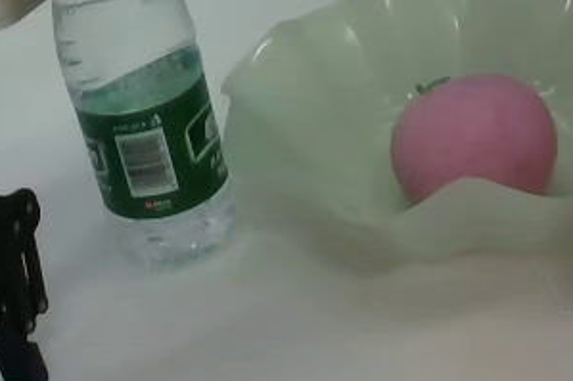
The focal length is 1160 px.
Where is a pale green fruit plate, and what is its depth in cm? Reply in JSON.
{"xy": [326, 113], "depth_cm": 57.0}
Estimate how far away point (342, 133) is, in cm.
56.8
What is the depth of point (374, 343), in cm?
44.5
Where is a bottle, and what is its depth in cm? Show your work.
Pixel: (148, 108)
Edge pixels: (80, 125), (205, 86)
Span in pixels = sqrt((205 - 80)**2 + (125 - 86)**2) = 131 px
Actual span ~ 5.6 cm
Distance = focal length * actual span / span in pixels = 1160 * 5.6 / 131 = 49.6 cm
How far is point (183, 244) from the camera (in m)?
0.513
